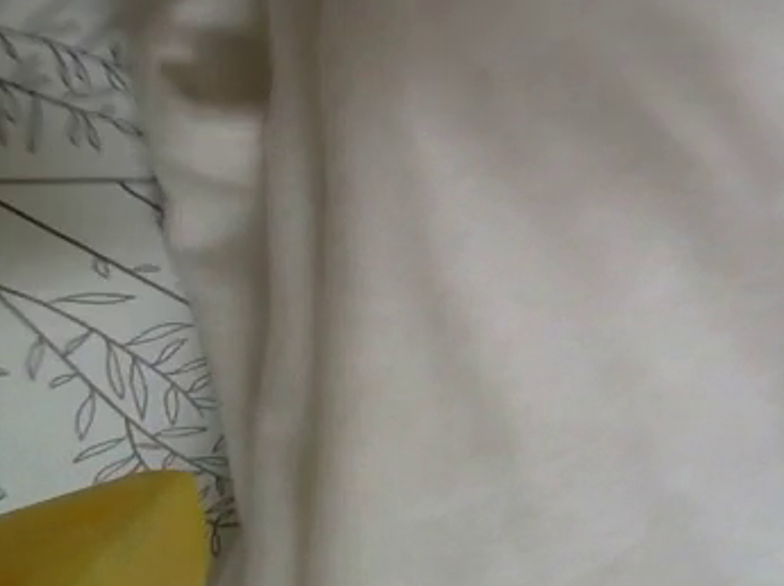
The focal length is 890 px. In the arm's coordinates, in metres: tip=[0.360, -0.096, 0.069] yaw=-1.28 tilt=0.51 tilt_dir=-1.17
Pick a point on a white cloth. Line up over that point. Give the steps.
White cloth: at (707, 169)
Where the gripper would land: (408, 375)
Offset right in the picture ≈ 0.047 m
Offset up in the picture ≈ 0.020 m
Picture right, in the arm's axes = (cos(yaw), sin(yaw)) = (cos(-1.28), sin(-1.28)) = (0.287, -0.958)
Picture up, in the arm's axes = (-sin(yaw), cos(yaw)) = (0.958, 0.287)
Move = offset right × picture right + offset up × picture up = 0.047 × (0.287, -0.958) + 0.020 × (0.958, 0.287) = (0.033, -0.039) m
New position = tip + move = (0.360, -0.096) + (0.033, -0.039) = (0.393, -0.135) m
Length of the move = √(0.033² + (-0.039)²) = 0.051 m
Lined up to begin with (within 0.02 m)? 0.051 ≥ 0.02, so no
